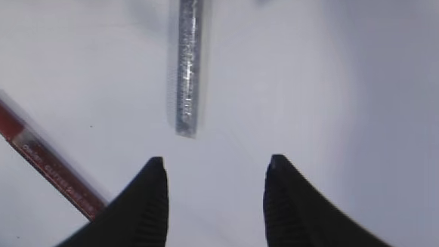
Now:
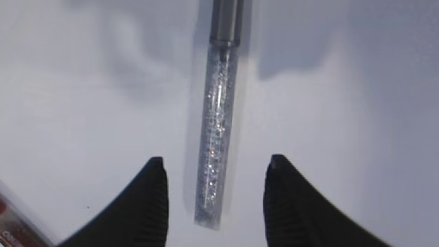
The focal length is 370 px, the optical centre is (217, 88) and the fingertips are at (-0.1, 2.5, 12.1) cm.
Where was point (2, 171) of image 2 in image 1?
[19, 97]
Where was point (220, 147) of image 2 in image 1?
[193, 69]
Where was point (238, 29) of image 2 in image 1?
out of view
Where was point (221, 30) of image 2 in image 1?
out of view
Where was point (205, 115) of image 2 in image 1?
[179, 43]
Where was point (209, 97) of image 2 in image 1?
[182, 28]
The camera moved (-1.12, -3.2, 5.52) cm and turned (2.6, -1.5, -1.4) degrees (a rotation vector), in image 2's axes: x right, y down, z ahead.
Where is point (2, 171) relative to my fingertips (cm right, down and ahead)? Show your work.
Same point in image 1: (19, 97)
Lens distortion: small
Without the rotation = (19, 97) rotated by (-2.6, 1.5, 1.4) degrees = (31, 109)
Disparity in y = 109 - 171 = -62 px
Pixels from centre = 109 - 88 = 21 px
Depth = (focal length · move down - pixels from centre · move ahead) / disparity = (370 · (-3.2) - 21 · 5.52) / (-62) = (-1184 - 115.92) / (-62) = -1299.92 / (-62) = 21.0 cm
Right of the camera = (x - centre x) · depth / focal length = (2 - 217) · 21.0 / 370 = -12.2 cm
Down from the camera = (y - centre y) · depth / focal length = (171 - 88) · 21.0 / 370 = 4.7 cm
From the fingertips = (right, down, depth) - fingertips = (-12.2, 4.7, 21.0) - (-0.1, 2.5, 12.1) = (-12.1, 2.2, 8.9) cm
Between the fingers? no
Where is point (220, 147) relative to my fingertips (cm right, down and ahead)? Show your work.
Same point in image 1: (193, 69)
Lens distortion: small
Without the rotation = (193, 69) rotated by (-2.6, 1.5, 1.4) degrees = (203, 85)
Disparity in y = 85 - 147 = -62 px
Pixels from centre = 85 - 88 = -3 px
Depth = (focal length · move down - pixels from centre · move ahead) / disparity = (370 · (-3.2) - (-3) · 5.52) / (-62) = (-1184 - (-16.56)) / (-62) = -1167.44 / (-62) = 18.8 cm
Right of the camera = (x - centre x) · depth / focal length = (220 - 217) · 18.8 / 370 = 0.2 cm
Down from the camera = (y - centre y) · depth / focal length = (147 - 88) · 18.8 / 370 = 3.0 cm
From the fingertips = (right, down, depth) - fingertips = (0.2, 3.0, 18.8) - (-0.1, 2.5, 12.1) = (0.3, 0.5, 6.7) cm
Between the fingers? no
